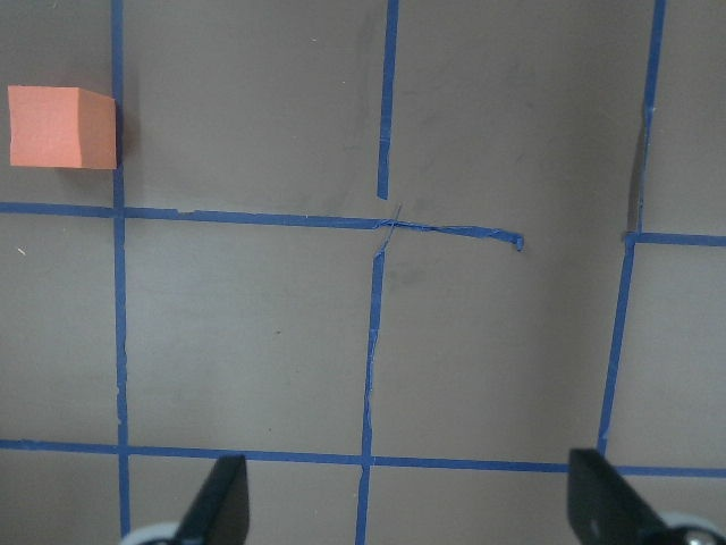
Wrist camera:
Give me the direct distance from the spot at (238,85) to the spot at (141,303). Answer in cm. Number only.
22

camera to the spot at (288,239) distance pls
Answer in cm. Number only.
49

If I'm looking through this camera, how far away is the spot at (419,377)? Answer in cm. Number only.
52

